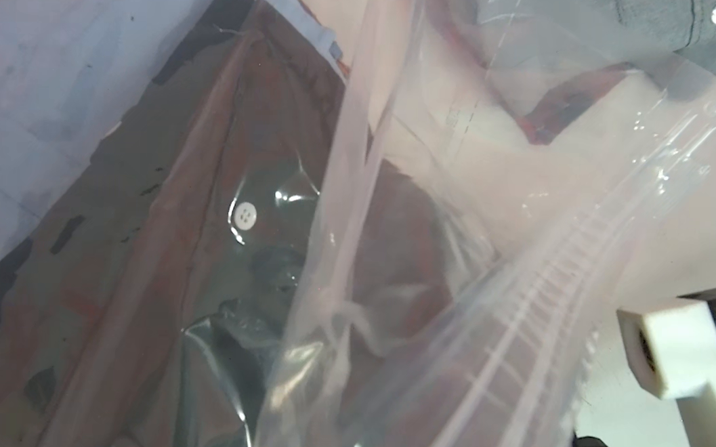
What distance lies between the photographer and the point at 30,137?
236mm

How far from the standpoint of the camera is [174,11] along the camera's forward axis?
10.96 inches

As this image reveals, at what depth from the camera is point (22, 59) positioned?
24.8 cm

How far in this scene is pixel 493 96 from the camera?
37.6cm

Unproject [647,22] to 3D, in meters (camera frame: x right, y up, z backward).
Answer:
(0.193, 0.125, -0.353)

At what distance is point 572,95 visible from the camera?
39.1cm

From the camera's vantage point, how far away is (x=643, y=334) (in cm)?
17.1

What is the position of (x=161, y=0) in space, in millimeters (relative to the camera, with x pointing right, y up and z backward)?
(-122, 127, -279)

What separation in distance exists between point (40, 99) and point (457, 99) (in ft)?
0.918

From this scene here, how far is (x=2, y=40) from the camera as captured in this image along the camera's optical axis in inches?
9.75

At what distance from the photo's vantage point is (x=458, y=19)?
0.380 metres

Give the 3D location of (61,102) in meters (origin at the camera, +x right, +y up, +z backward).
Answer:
(-0.170, 0.065, -0.247)

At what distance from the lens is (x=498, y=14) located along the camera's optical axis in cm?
38.4
